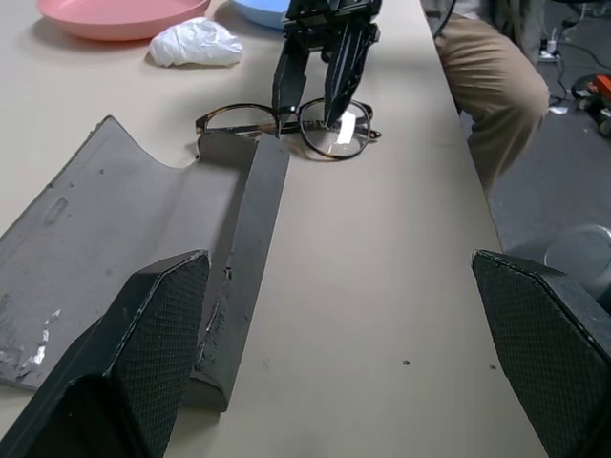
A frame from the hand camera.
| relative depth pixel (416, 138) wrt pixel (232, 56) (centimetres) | -7.8 |
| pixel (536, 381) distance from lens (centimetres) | 7.4 |
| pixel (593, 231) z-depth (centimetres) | 34.6 |
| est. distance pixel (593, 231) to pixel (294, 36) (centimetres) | 32.1 |
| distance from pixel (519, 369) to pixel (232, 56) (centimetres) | 35.8 |
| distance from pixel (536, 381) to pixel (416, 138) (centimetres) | 22.8 |
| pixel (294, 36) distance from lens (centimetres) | 27.4 |
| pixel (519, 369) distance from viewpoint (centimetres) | 8.0 |
